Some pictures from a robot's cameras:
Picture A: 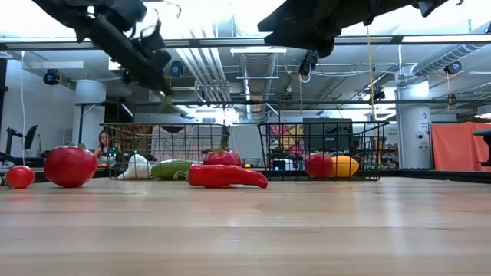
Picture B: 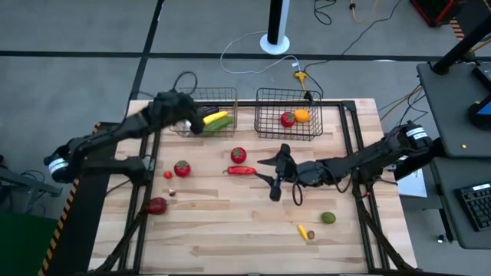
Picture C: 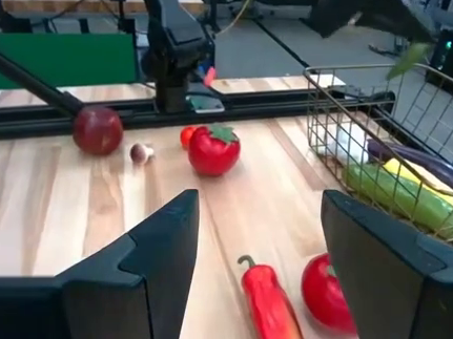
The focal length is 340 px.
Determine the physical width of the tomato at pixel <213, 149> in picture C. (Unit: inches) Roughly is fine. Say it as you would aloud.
Three inches
